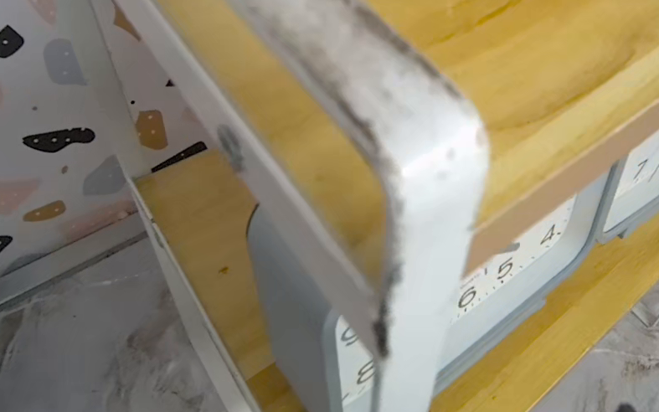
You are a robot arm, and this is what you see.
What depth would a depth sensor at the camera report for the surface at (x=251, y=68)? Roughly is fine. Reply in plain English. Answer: From the lens, the surface at (x=251, y=68) is about 9 centimeters away.
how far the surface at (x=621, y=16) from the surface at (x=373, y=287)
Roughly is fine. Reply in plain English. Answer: The segment joining the surface at (x=621, y=16) and the surface at (x=373, y=287) has a length of 7 centimeters.
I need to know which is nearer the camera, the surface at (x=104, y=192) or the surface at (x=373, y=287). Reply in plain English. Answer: In the comparison between the surface at (x=104, y=192) and the surface at (x=373, y=287), the closer to the camera is the surface at (x=373, y=287).
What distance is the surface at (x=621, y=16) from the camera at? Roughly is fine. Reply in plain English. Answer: The z-distance from the camera to the surface at (x=621, y=16) is 10 centimeters.
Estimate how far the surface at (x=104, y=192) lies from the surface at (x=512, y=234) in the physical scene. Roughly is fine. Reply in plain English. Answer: Measured point to point, the surface at (x=512, y=234) and the surface at (x=104, y=192) are 46 centimeters apart.
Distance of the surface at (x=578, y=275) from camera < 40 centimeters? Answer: Yes.
